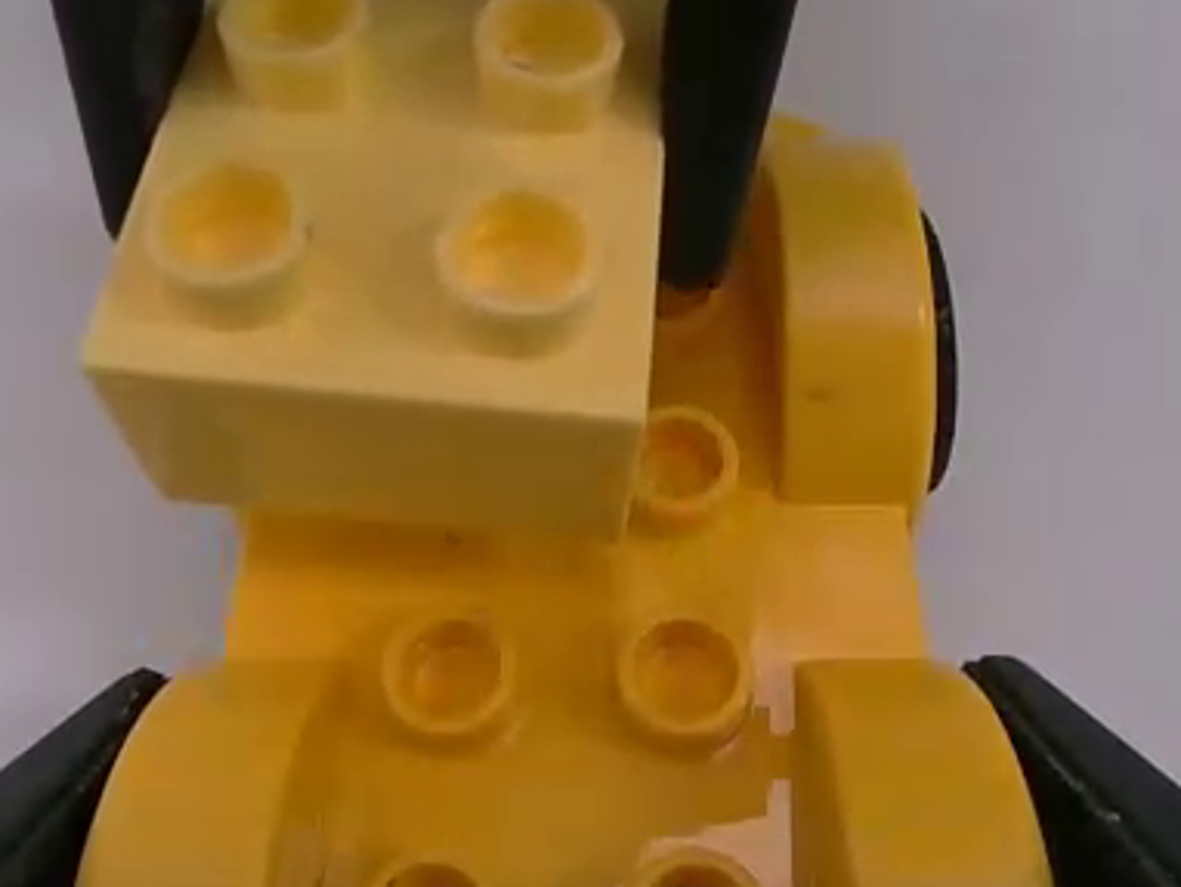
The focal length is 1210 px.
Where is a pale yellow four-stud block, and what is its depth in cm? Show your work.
Position in the image: (406, 208)
Edge pixels: (134, 208), (657, 255)
Span in pixels = √((657 - 134)² + (255 - 208)²) = 525 px
Actual span ≈ 3.2 cm
Distance from the camera = focal length × actual span / span in pixels = 1210 × 3.2 / 525 = 7.4 cm
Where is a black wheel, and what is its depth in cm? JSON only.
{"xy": [944, 353], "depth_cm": 9.6}
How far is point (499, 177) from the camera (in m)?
0.08
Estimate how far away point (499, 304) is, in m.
0.07
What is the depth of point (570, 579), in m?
0.09
